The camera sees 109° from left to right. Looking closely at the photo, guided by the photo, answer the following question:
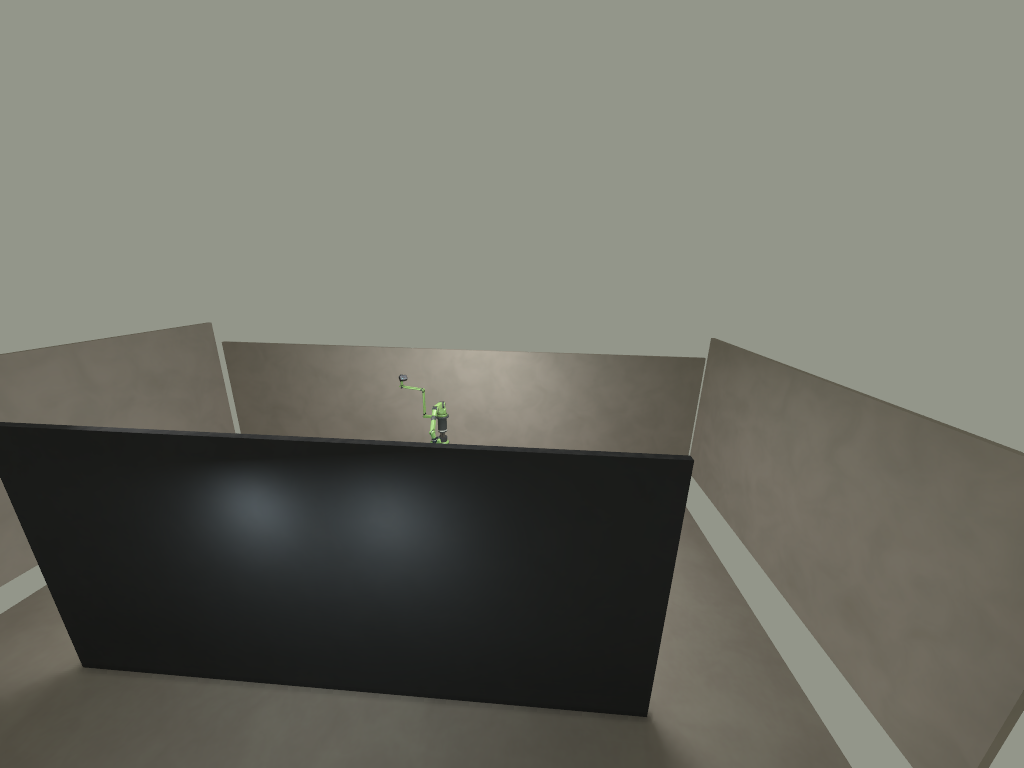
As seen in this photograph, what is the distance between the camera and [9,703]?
7.589 ft

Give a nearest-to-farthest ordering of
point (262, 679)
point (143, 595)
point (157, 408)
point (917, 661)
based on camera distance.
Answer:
point (917, 661) < point (143, 595) < point (262, 679) < point (157, 408)

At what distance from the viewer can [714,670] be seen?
2.597 metres

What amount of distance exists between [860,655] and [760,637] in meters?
0.579

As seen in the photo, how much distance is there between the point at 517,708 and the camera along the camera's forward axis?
7.694 feet

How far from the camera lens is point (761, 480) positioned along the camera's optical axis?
3571 mm

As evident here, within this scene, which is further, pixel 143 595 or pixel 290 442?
pixel 143 595

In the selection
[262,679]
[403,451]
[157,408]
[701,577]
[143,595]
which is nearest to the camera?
[403,451]

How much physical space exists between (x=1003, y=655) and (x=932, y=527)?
1.884 ft

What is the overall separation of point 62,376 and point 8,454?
211.3cm

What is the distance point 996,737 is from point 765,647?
1.137m

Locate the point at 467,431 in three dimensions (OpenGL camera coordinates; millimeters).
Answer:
(-661, -705, -5473)

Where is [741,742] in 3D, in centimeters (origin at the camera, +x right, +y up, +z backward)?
(136.9, -213.9, -219.9)

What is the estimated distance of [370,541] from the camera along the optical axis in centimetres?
205.8

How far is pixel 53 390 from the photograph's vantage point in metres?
3.434

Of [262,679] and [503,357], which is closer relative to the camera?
[262,679]

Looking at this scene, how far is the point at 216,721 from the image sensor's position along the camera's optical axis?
2245 mm

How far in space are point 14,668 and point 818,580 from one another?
227.12 inches

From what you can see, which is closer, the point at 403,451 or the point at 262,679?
the point at 403,451

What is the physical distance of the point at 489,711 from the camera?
7.631 feet

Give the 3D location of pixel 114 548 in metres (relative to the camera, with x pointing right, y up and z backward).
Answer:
(-2.369, -0.980, -2.197)

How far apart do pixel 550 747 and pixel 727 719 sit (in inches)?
44.76

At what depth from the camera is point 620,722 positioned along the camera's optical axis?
2.284 meters
